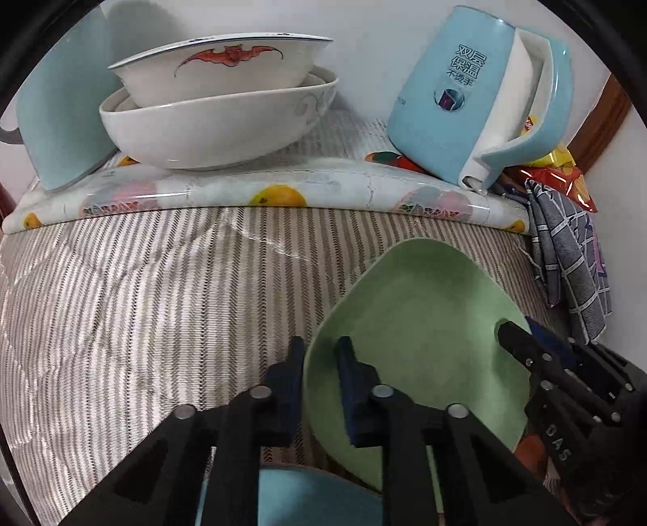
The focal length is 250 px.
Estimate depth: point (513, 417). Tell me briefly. Point (513, 417) lies at roughly 0.110 m from the camera.
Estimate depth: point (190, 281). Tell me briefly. Point (190, 281) lies at roughly 0.134 m from the camera.
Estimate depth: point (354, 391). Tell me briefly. Point (354, 391) lies at roughly 0.077 m from the camera.
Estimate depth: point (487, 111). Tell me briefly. Point (487, 111) lies at roughly 0.140 m from the camera.
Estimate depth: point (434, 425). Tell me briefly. Point (434, 425) lies at roughly 0.063 m from the camera.
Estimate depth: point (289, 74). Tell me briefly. Point (289, 74) lies at roughly 0.120 m from the camera.
